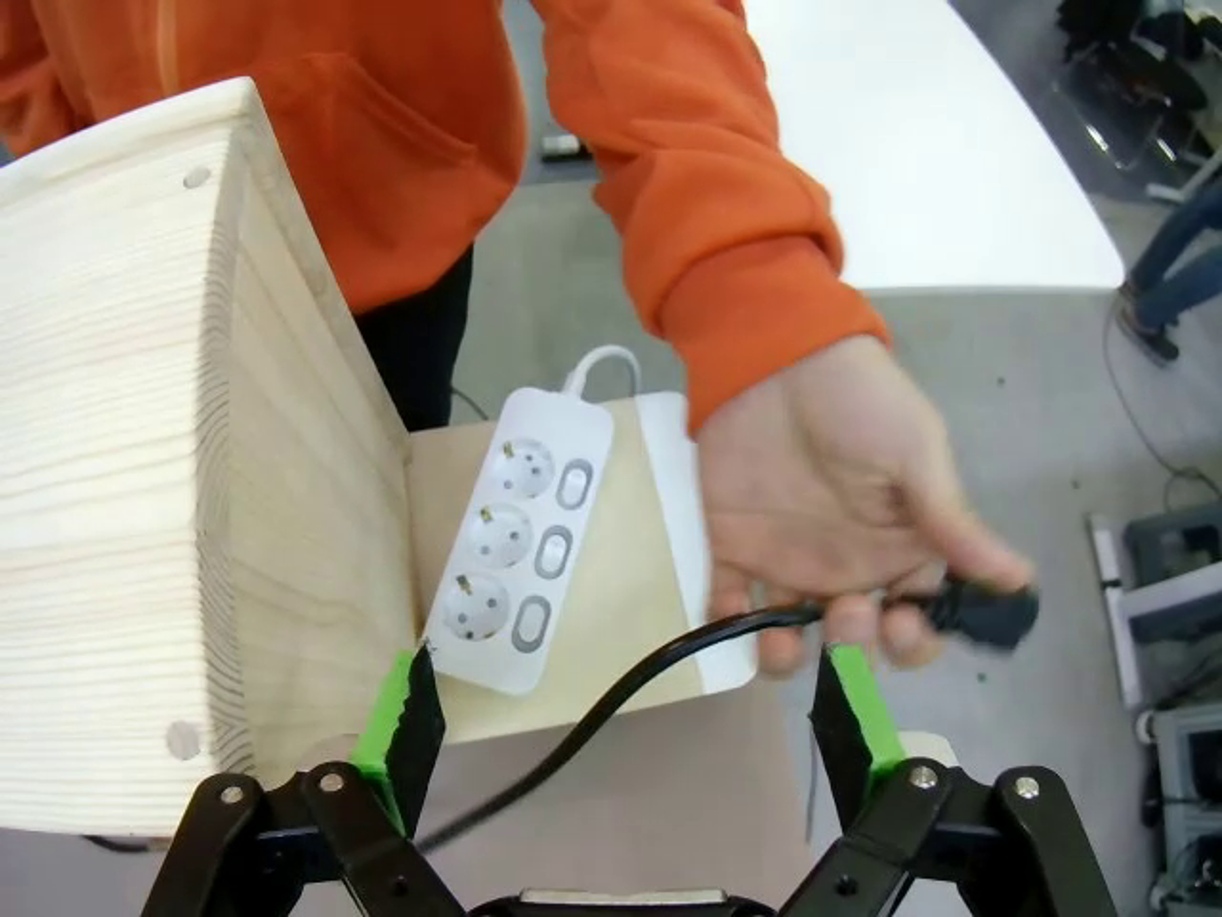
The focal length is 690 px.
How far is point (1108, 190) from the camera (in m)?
2.09
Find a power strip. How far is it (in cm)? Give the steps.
Pixel: (499, 602)
Edges: (473, 681), (566, 393)
Size in pixels = √((566 - 473)² + (681 - 393)²) = 303 px
Physical size ≈ 17.7 cm
Depth = focal length × physical size / size in pixels = 690 × 17.7 / 303 = 40.3 cm
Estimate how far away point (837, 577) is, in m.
0.24
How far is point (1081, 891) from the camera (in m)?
0.06
